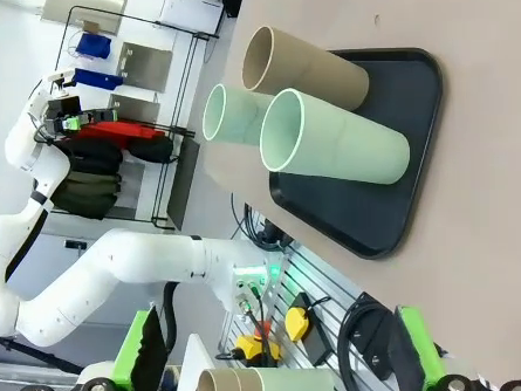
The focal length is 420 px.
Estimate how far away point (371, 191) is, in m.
0.53
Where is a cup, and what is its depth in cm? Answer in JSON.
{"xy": [313, 137], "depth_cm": 39.8}
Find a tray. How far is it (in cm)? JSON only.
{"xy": [364, 215], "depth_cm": 53.5}
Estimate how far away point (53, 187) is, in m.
0.95
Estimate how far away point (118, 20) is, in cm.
371.8
